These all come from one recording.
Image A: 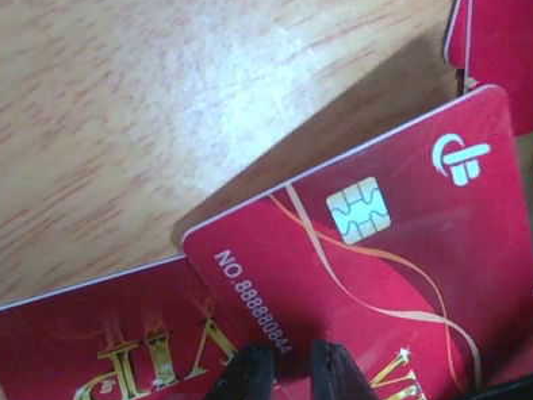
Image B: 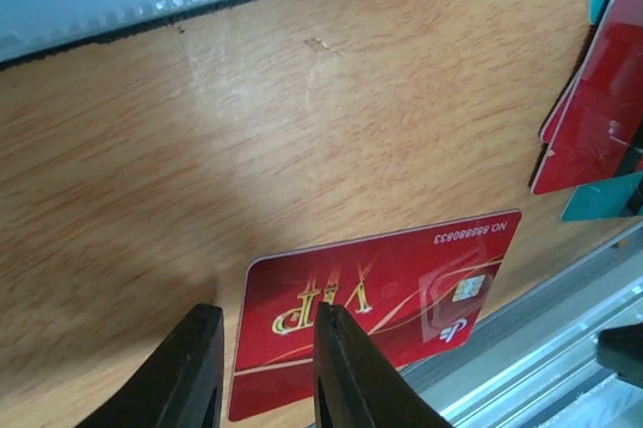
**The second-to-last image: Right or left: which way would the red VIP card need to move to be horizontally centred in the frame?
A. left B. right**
B

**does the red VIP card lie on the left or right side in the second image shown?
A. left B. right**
B

